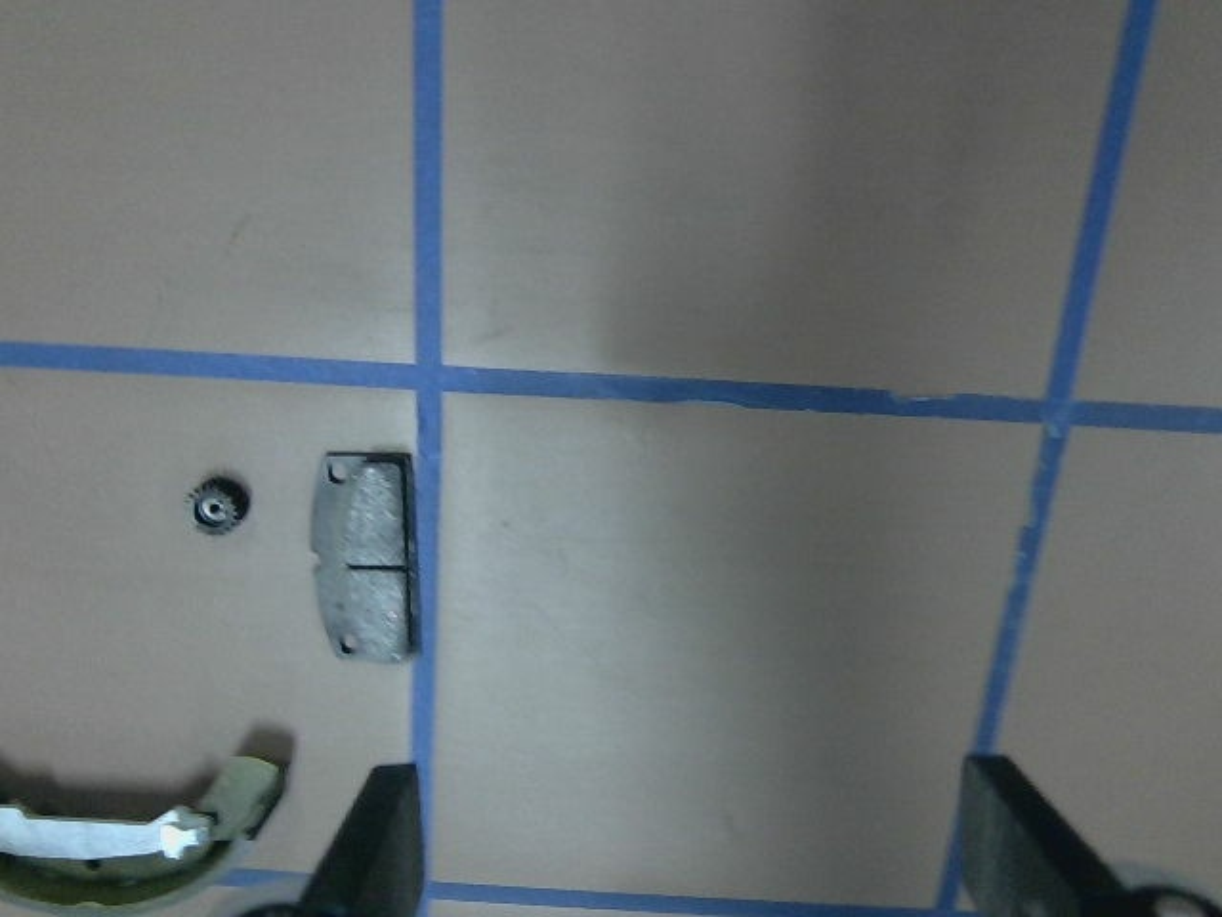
The span of the gear at (218,505) from edge to edge is 2.9 cm.
Along the camera's viewing axis, the gear at (218,505) is 42.0 cm out.
